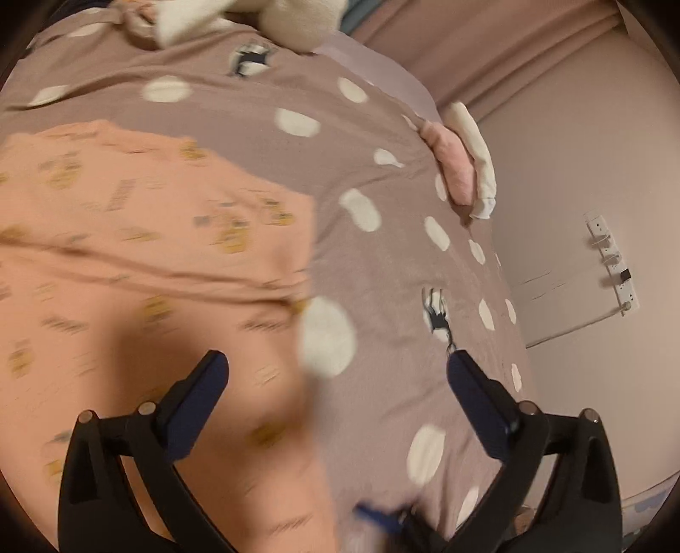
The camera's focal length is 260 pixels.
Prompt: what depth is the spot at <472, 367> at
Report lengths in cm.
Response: About 8.7 centimeters.

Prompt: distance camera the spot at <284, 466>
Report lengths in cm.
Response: About 15.1 centimeters.

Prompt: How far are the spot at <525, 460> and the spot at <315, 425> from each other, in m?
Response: About 0.174 meters.

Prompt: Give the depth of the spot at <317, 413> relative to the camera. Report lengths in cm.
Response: About 19.1 centimeters.

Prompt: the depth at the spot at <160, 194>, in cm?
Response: About 17.5 centimeters.

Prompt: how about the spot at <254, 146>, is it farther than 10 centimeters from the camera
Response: Yep.

